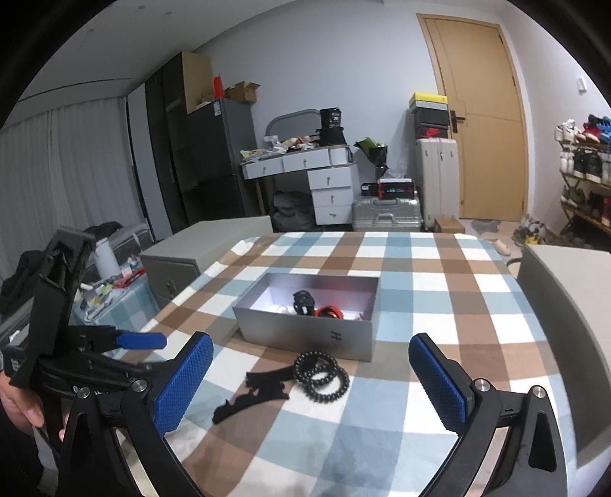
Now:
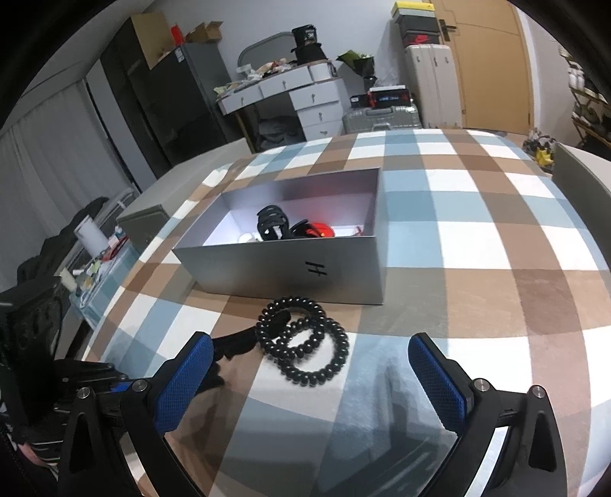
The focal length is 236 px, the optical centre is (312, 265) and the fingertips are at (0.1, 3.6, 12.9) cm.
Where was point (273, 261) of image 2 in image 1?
[304, 328]
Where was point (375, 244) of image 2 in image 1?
[371, 326]
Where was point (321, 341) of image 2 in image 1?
[334, 377]
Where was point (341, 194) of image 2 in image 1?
[351, 291]
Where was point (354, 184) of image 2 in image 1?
[361, 285]
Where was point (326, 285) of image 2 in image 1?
[337, 347]
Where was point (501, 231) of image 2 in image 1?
[457, 320]
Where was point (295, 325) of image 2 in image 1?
[318, 367]
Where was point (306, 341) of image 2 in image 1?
[325, 377]
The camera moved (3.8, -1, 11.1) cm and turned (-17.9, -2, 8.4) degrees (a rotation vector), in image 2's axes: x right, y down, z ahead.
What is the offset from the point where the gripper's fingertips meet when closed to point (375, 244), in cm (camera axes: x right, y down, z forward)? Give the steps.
In image 1: (371, 326)
Lens distortion: small
Corrected for the turn = (371, 326) rotated by (17.9, 2, -8.4) degrees = (381, 242)
Shift in x = 381 - 375 = 6 px, too small to triangulate
Depth: about 12.5 cm
Right of the camera: about 3.5 cm
Down from the camera: about -1.1 cm
Offset = (right, down, depth) - fingertips = (3.5, -1.1, 12.5) - (0.1, 3.6, 12.9) = (3.4, -4.7, -0.4) cm
Between the fingers? no
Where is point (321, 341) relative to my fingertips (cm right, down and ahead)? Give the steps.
In image 1: (334, 377)
Lens distortion: too large to triangulate
Depth: about 14.6 cm
Right of the camera = (x - centre x) * depth / focal length = (321 - 312) * 14.6 / 236 = 0.6 cm
Down from the camera = (y - centre y) * depth / focal length = (341 - 265) * 14.6 / 236 = 4.7 cm
Offset = (right, down, depth) - fingertips = (0.6, 4.7, 14.6) - (0.1, 3.6, 12.9) = (0.5, 1.1, 1.7) cm
Between the fingers? maybe
